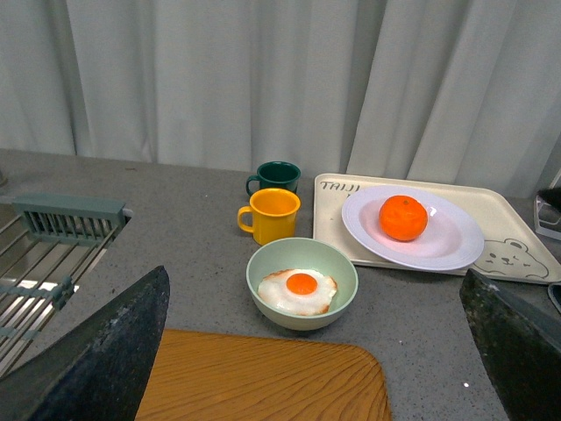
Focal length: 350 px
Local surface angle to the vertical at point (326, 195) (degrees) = 90
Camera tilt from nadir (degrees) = 57
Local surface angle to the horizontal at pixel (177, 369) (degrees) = 1
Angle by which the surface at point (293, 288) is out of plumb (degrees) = 89
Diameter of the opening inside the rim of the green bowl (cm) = 12.7
